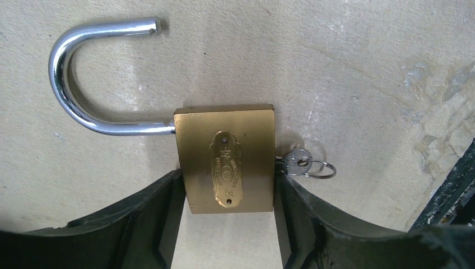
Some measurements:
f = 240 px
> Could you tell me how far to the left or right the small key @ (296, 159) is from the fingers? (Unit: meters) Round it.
0.04 m to the right
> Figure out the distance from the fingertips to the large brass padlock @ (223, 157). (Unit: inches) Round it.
approx. 1 in
